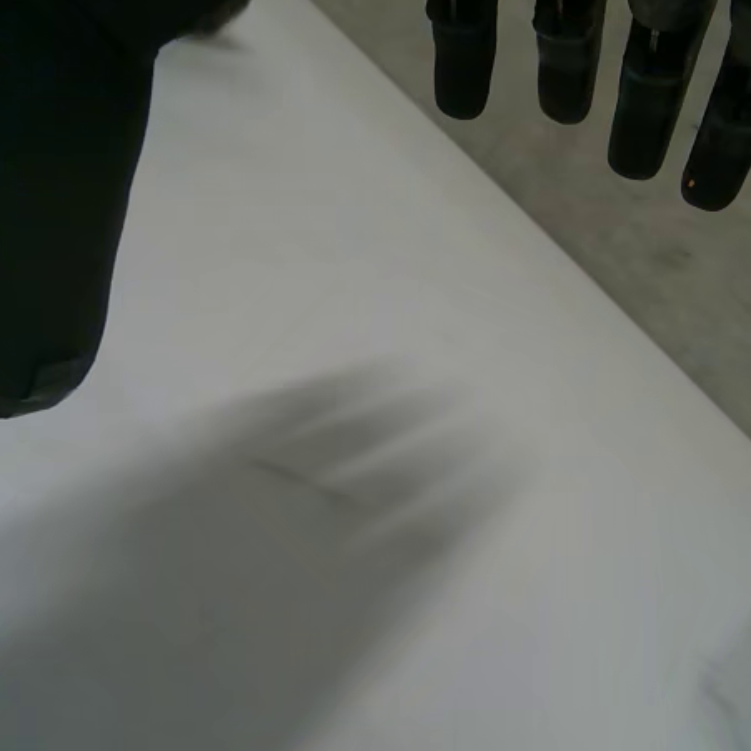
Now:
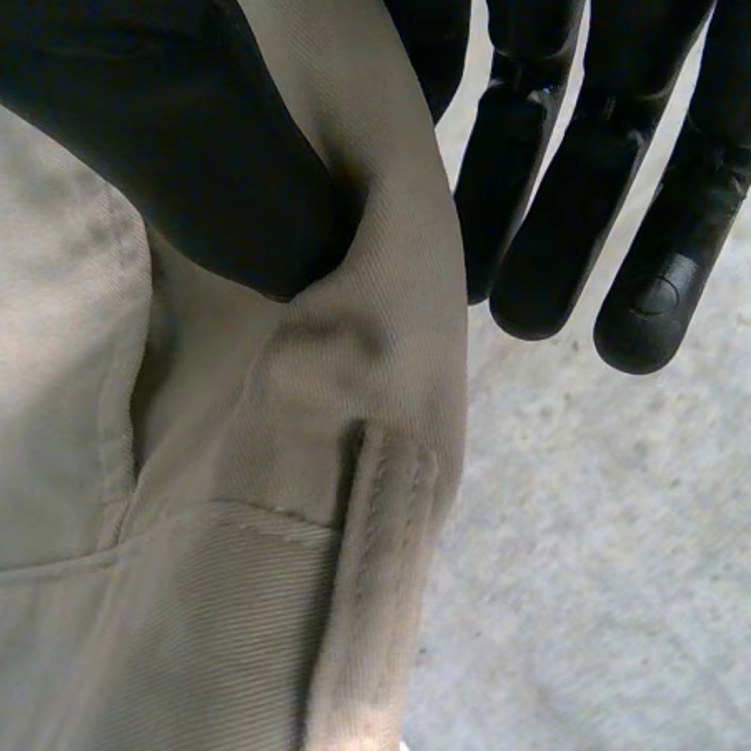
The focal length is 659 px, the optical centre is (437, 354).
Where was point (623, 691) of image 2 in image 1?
out of view
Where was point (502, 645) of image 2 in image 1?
out of view
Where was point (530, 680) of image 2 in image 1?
out of view
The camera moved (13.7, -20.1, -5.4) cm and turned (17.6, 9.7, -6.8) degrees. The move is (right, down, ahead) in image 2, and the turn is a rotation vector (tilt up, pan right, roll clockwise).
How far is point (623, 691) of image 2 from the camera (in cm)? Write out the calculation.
In image 1: out of view, so can't triangulate
Estimated depth ≈ 64.1 cm
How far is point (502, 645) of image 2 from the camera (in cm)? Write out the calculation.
In image 1: out of view, so can't triangulate
Estimated depth ≈ 68.9 cm
